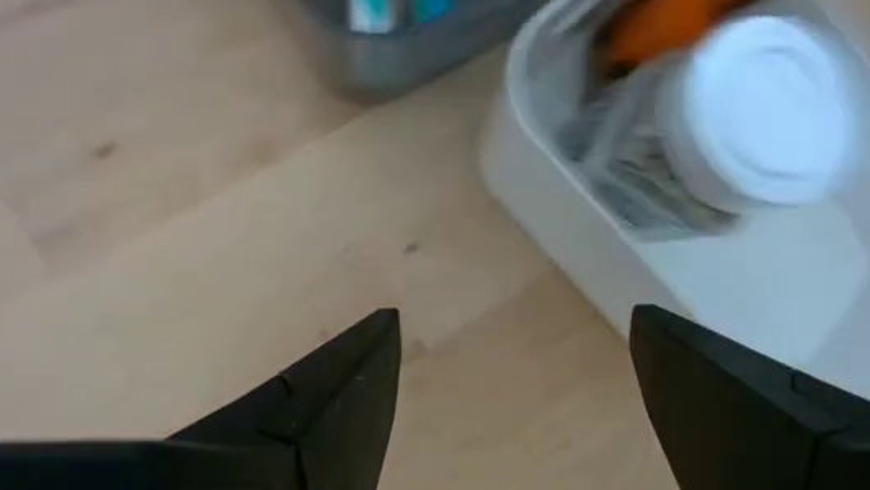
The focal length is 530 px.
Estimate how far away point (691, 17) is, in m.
0.187
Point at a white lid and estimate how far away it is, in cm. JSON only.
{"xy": [769, 118], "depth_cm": 12.3}
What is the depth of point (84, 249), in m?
0.186
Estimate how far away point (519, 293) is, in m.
0.218
